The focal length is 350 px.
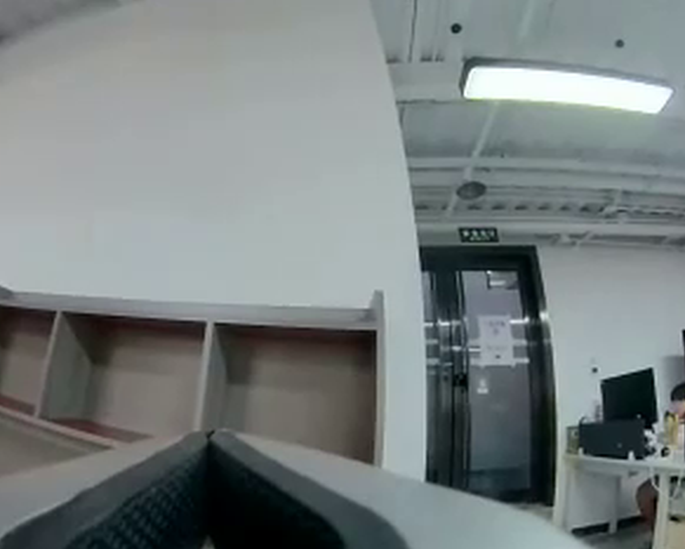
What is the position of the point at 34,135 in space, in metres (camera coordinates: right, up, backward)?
(-1.009, 0.491, -0.854)

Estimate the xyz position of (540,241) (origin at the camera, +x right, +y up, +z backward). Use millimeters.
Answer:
(2048, 316, -3753)

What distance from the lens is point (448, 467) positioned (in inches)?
126.17

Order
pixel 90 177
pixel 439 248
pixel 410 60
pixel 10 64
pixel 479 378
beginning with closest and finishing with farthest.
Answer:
pixel 90 177
pixel 10 64
pixel 410 60
pixel 479 378
pixel 439 248

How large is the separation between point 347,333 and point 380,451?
0.579 ft

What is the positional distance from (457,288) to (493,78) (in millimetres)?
2473

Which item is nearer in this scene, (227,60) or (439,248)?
(227,60)

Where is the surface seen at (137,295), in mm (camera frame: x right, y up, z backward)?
(-424, -49, -666)

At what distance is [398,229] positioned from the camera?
73.5 centimetres

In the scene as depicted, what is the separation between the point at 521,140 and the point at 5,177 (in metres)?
2.985

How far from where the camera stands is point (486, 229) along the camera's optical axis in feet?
9.908

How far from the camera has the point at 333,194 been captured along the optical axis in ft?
2.497

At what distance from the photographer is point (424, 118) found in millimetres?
2289

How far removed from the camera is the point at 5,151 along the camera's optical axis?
2.731 ft

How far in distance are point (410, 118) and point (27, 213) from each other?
7.208 feet

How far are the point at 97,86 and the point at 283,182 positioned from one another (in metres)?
0.823

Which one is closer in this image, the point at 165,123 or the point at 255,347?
the point at 255,347

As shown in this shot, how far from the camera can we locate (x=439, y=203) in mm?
3199

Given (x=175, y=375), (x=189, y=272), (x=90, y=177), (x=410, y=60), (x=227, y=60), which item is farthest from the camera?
(x=410, y=60)

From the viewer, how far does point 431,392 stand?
3425mm

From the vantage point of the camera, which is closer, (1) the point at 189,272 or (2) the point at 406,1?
(1) the point at 189,272

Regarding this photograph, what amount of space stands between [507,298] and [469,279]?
42.2 centimetres

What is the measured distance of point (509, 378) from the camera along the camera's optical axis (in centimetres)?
347.6
